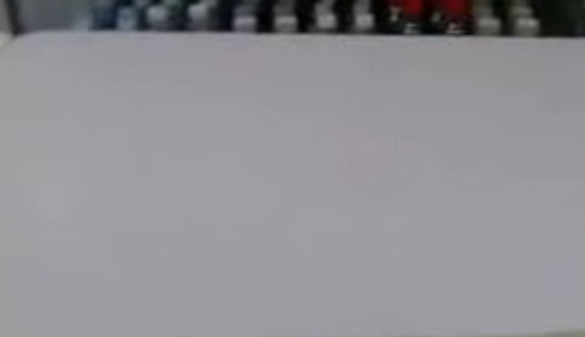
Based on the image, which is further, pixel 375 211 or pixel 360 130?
pixel 360 130

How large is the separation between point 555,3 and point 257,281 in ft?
3.728

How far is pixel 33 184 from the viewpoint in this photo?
414 mm

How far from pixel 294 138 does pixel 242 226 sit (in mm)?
95

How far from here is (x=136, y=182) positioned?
0.413m

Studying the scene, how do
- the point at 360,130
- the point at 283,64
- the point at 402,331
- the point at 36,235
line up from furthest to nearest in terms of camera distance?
the point at 283,64 → the point at 360,130 → the point at 36,235 → the point at 402,331

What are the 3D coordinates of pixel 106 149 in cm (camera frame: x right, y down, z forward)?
(-11.2, -1.0, 44.7)

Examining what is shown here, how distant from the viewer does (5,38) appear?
615 millimetres

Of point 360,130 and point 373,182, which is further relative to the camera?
point 360,130

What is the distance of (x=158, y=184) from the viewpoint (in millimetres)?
410

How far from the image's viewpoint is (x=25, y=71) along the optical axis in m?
0.555

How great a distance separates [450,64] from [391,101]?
8.0 centimetres

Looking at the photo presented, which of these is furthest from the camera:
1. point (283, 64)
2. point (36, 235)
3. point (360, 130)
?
point (283, 64)

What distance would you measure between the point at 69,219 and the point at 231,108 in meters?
0.147

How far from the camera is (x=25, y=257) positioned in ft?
1.167

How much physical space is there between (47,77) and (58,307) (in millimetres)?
263

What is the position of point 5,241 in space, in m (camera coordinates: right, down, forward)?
(-0.144, 0.038, 0.369)

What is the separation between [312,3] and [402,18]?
0.682 feet

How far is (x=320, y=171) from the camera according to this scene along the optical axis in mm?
417

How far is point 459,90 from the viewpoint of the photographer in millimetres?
504

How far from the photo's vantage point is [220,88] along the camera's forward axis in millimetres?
517

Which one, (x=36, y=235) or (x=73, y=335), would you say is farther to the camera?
(x=36, y=235)

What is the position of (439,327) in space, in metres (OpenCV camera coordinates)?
(0.063, 0.068, 0.303)
